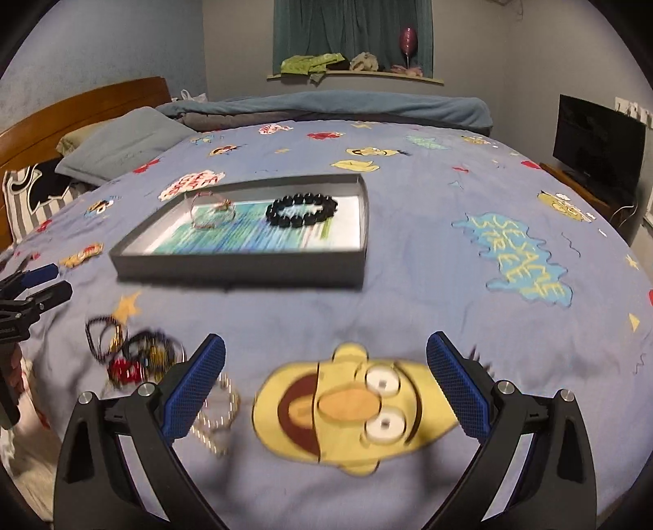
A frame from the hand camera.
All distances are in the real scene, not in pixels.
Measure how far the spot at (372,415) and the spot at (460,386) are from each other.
About 7.3 cm.
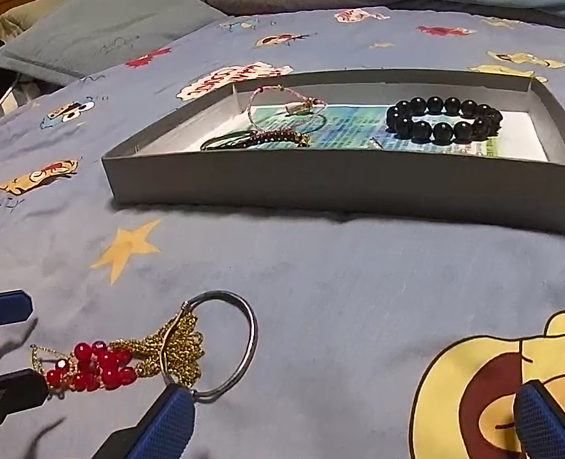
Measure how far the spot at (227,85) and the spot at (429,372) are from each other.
About 35.0 cm.
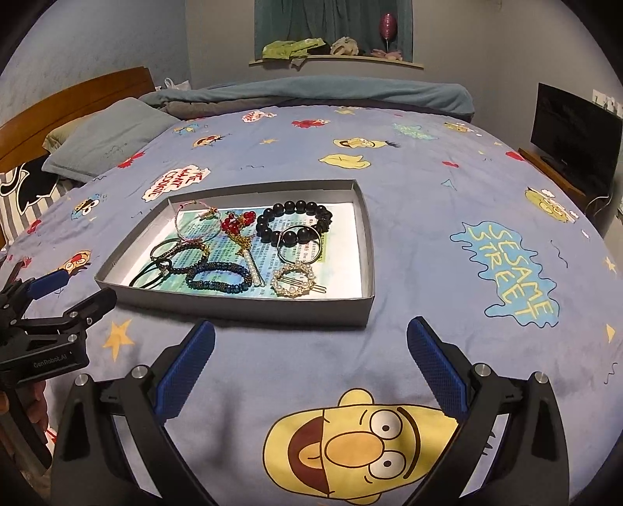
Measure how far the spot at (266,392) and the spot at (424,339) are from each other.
About 11.4 cm.
